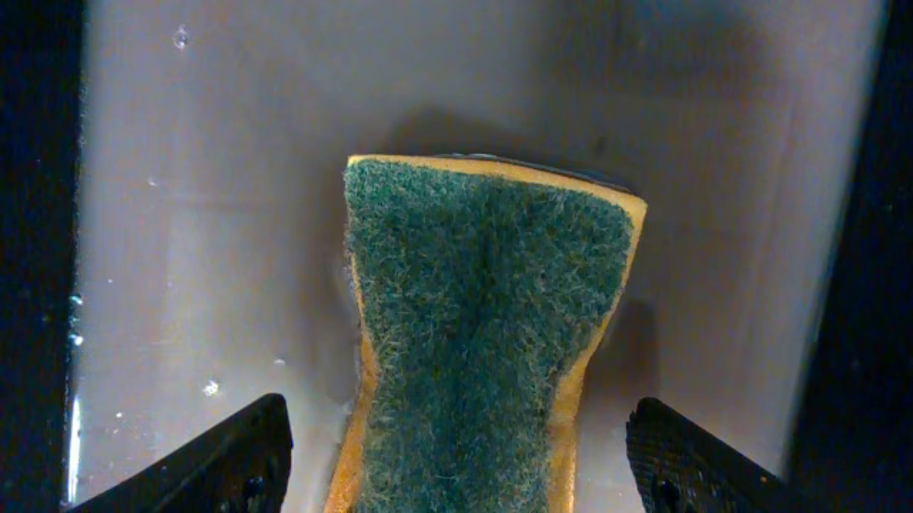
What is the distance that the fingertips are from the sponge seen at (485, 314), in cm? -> ~2.6 centimetres
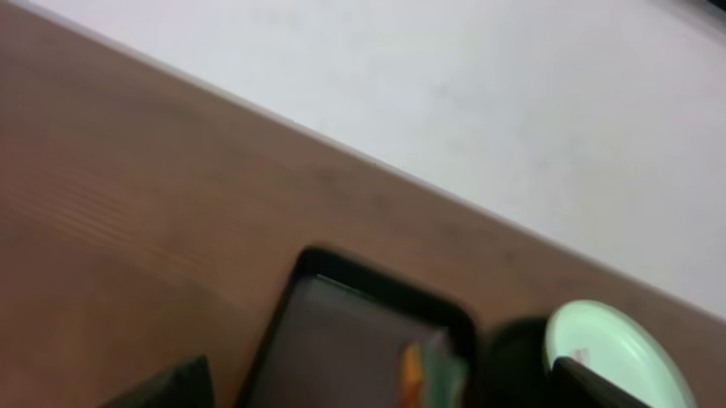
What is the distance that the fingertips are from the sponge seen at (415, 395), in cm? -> ~27.1 centimetres
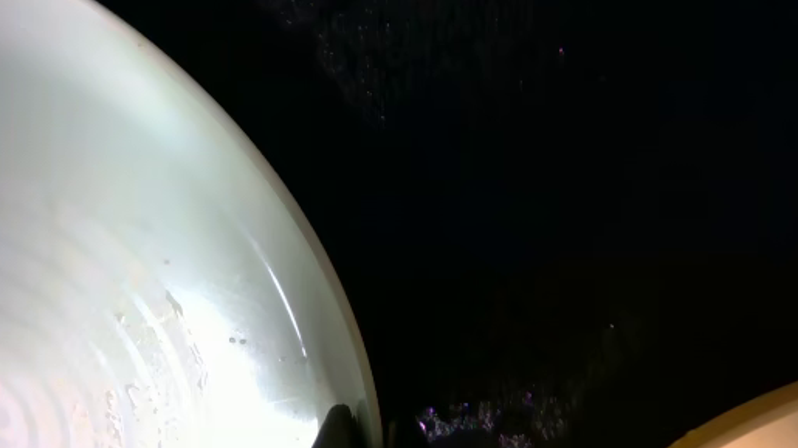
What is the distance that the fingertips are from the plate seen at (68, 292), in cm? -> ~6.3 centimetres
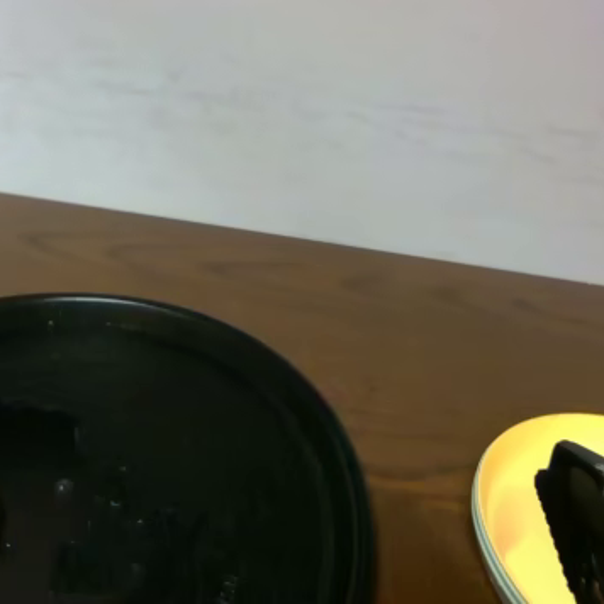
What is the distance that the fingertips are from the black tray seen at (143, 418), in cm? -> ~27.5 centimetres
